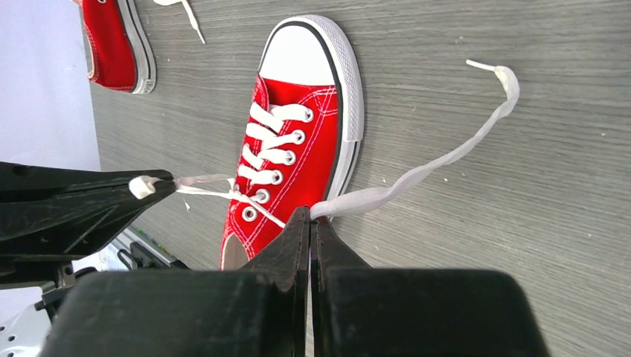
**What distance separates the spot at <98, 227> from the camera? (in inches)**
Approximately 8.8in.

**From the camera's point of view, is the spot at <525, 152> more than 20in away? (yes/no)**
no

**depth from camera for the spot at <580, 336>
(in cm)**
Its depth is about 18.1cm.

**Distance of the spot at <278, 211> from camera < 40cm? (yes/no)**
yes

